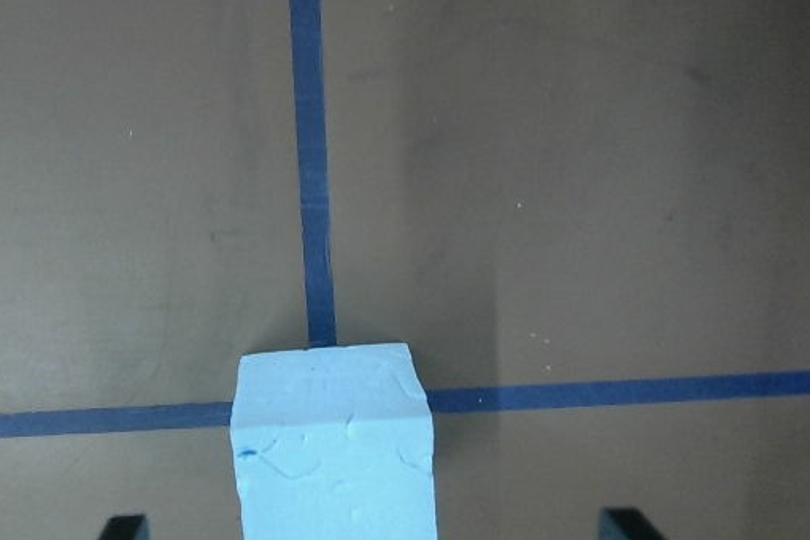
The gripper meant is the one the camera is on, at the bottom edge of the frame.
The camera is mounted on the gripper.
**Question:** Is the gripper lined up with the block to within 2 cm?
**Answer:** yes

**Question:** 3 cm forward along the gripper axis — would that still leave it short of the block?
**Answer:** yes

